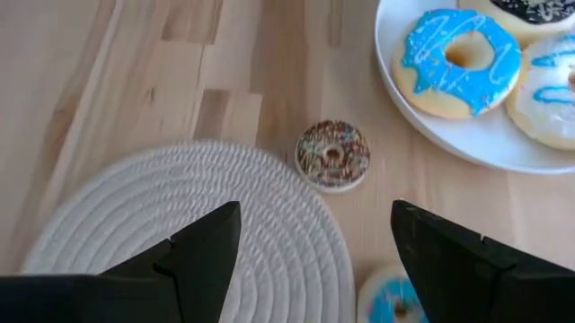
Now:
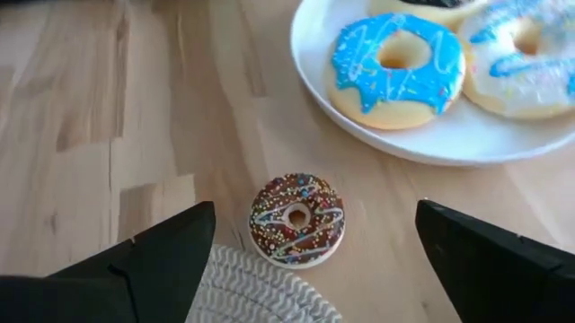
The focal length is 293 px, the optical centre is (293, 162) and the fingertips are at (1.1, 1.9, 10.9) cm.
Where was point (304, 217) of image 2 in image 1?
[338, 156]
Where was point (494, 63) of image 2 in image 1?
[542, 88]
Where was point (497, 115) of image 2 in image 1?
[522, 132]
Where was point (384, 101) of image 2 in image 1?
[434, 90]
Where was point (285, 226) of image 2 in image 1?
[323, 158]
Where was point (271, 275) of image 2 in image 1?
[301, 188]
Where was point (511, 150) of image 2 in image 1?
[519, 163]
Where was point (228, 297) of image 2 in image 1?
[268, 191]
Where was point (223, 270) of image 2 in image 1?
[269, 172]
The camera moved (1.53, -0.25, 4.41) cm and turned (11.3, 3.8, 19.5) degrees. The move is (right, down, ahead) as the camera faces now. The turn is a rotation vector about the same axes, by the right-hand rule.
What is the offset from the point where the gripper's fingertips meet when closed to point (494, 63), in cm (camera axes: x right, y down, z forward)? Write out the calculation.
Match in image 1: (542, 88)
Lens distortion: small
Without the rotation = (542, 88) rotated by (-11.3, -3.8, -19.5) degrees = (474, 81)
Disparity in x = 474 − 494 = -20 px
Pixels from centre = 474 − 293 = 181 px
Depth = (focal length × move right − pixels from centre × move ahead) / disparity = (293 × 1.53 − 181 × 4.41) / (-20) = (448.29 − 798.21) / (-20) = -349.92 / (-20) = 17.5 cm
Right of the camera ≈ 12.2 cm
Down from the camera ≈ -6.0 cm
Offset = (right, down, depth) − fingertips = (12.2, -6.0, 17.5) − (1.1, 1.9, 10.9) = (11.1, -7.9, 6.6) cm
If I closed now, would that point be between the fingertips? no
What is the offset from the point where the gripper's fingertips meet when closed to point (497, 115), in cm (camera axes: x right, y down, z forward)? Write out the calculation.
Match in image 1: (522, 132)
Lens distortion: small
Without the rotation = (522, 132) rotated by (-11.3, -3.8, -19.5) degrees = (476, 122)
Disparity in x = 476 − 497 = -21 px
Pixels from centre = 476 − 293 = 183 px
Depth = (focal length × move right − pixels from centre × move ahead) / disparity = (293 × 1.53 − 183 × 4.41) / (-21) = (448.29 − 807.03) / (-21) = -358.74 / (-21) = 17.1 cm
Right of the camera ≈ 12.1 cm
Down from the camera ≈ -2.8 cm
Offset = (right, down, depth) − fingertips = (12.1, -2.8, 17.1) − (1.1, 1.9, 10.9) = (11.0, -4.7, 6.2) cm
If I closed now, would that point be between the fingertips? no
